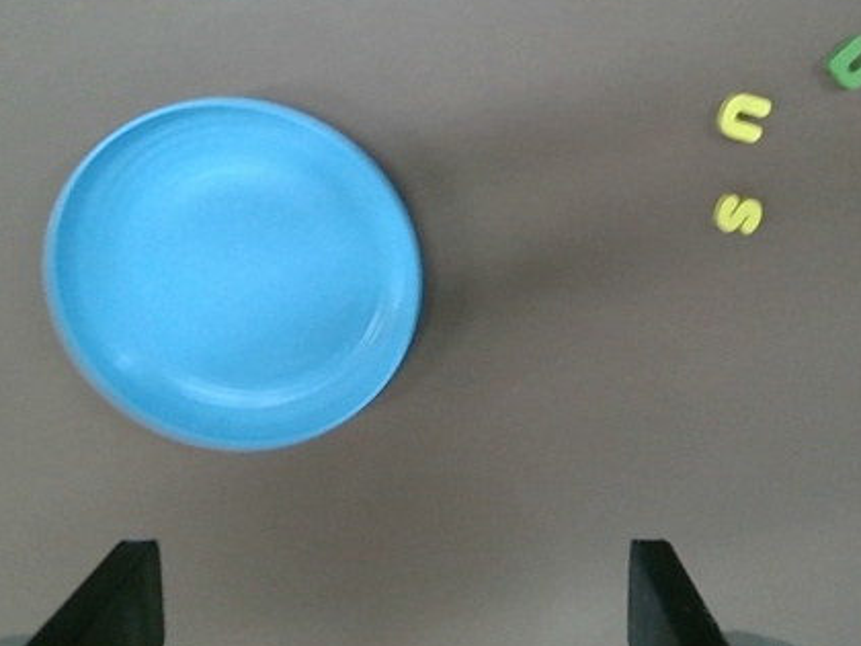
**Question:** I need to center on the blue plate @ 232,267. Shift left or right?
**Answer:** left

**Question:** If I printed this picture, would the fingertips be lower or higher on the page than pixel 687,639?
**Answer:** higher

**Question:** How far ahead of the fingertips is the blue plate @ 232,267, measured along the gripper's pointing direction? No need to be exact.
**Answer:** around 28 cm

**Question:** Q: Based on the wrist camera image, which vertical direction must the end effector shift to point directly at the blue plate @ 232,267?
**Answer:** up

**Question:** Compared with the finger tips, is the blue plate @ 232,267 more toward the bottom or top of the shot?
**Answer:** top

